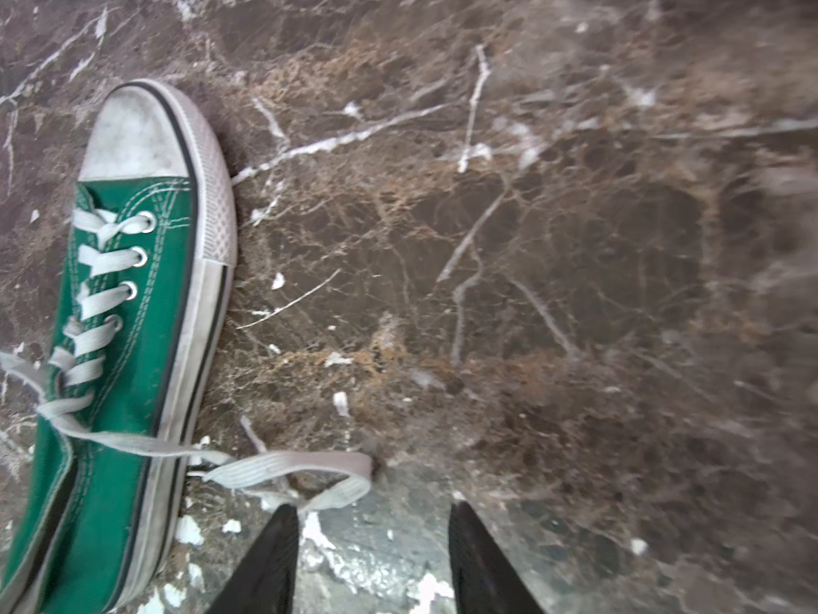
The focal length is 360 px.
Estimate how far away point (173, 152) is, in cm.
17.7
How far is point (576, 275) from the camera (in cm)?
14.0
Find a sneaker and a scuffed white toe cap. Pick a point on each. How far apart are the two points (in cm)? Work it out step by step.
Sneaker: at (148, 268), depth: about 18.1 cm
Scuffed white toe cap: at (134, 148), depth: about 17.8 cm
Offset across the image: about 5.6 cm
Depth offset = 18.1 - 17.8 = 0.3 cm
Straight-line distance = sqrt(offset across the image^2 + depth offset^2) = sqrt(5.6^2 + 0.3^2) = 5.6 cm
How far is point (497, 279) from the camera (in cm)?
15.0
